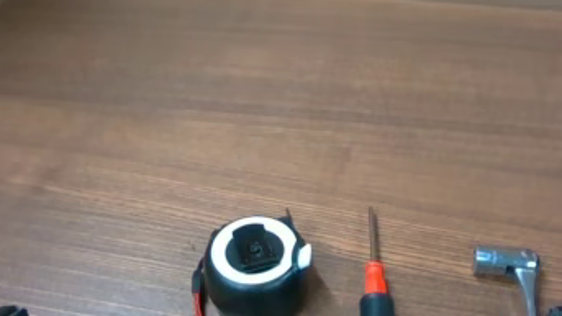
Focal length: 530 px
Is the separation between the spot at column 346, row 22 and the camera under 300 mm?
Nope
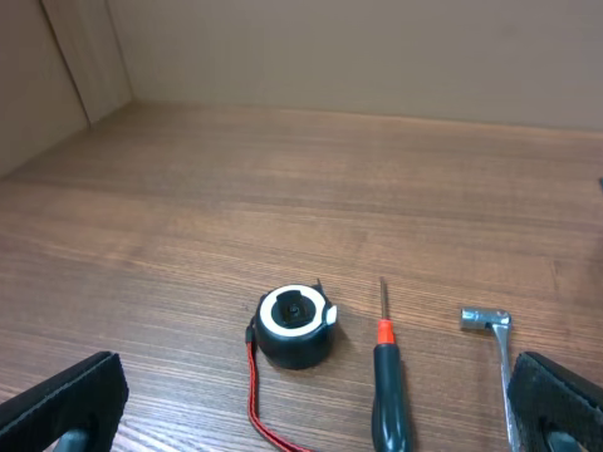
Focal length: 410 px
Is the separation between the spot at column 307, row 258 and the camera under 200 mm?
Nope
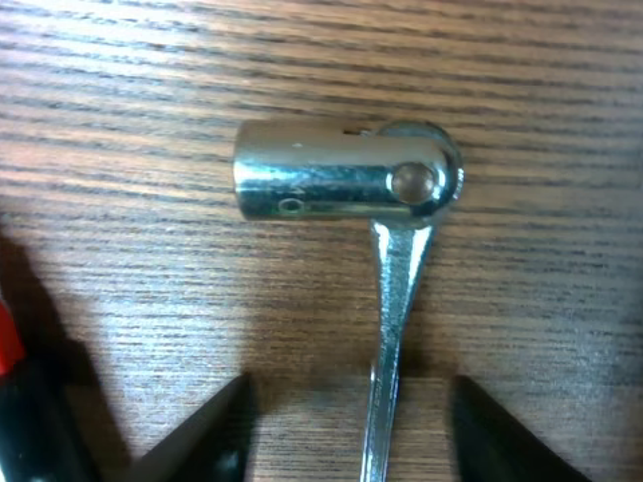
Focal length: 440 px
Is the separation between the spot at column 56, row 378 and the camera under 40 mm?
Nope
